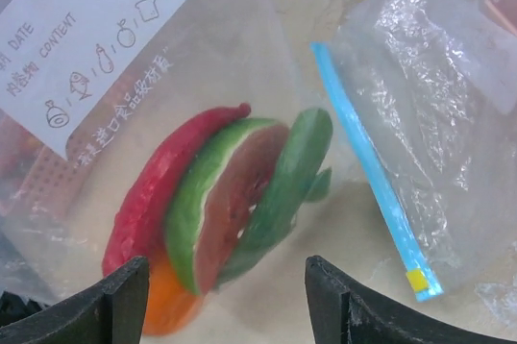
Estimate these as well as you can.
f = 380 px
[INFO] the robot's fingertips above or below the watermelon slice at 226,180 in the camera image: below
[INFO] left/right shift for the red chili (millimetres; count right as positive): -55
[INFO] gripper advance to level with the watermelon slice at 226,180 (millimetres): 81
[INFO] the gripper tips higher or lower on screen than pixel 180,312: higher
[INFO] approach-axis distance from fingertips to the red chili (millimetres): 58
